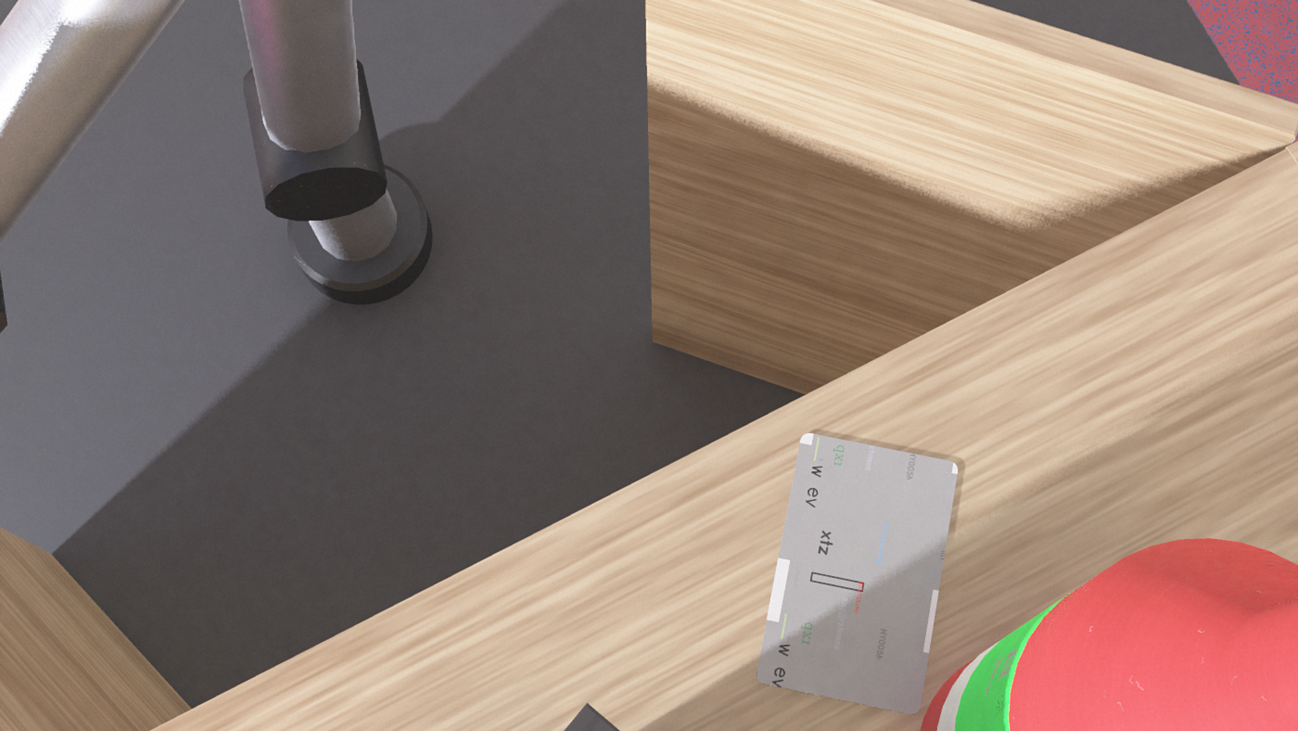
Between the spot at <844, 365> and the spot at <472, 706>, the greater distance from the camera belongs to the spot at <844, 365>.
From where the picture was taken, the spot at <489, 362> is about 111 cm away.
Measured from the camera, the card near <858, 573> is 56 cm away.
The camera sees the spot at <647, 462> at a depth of 109 cm.
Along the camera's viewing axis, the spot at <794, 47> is 67 cm out.
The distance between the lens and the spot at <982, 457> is 57 cm.
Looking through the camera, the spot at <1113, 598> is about 36 cm away.
